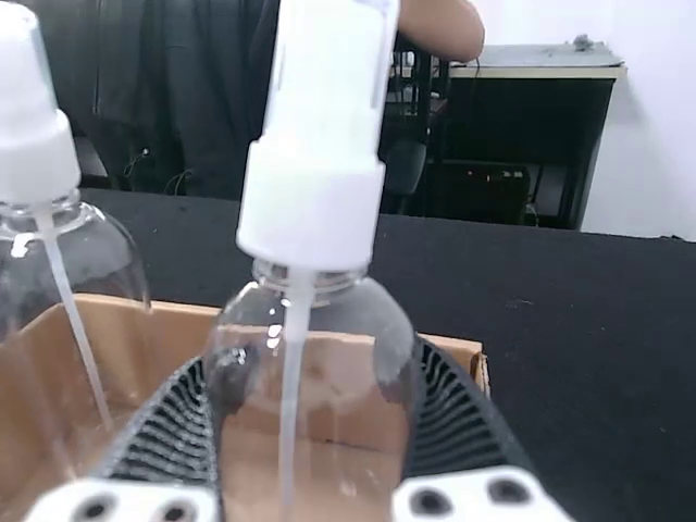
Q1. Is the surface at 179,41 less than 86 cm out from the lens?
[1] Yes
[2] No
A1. 1

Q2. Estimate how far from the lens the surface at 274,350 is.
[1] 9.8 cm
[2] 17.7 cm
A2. 1

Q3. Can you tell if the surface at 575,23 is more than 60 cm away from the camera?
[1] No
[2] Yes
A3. 2

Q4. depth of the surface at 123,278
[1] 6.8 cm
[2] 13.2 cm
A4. 2

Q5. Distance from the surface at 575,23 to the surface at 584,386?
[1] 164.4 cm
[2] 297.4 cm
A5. 1

